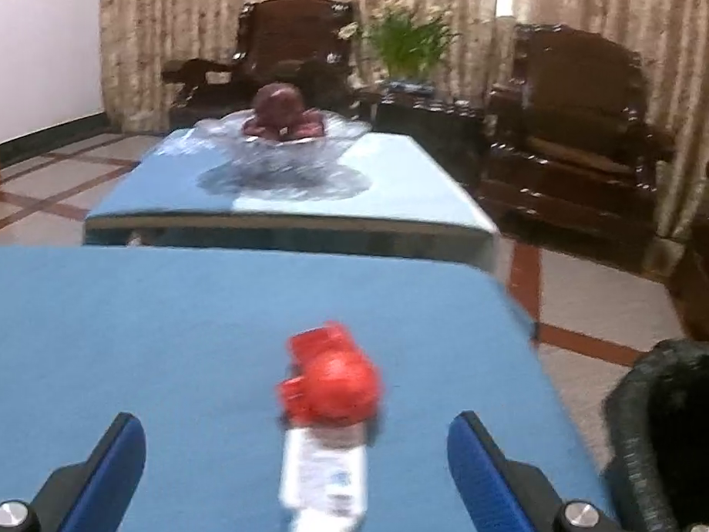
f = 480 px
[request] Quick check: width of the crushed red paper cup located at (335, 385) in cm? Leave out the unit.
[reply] 5.2
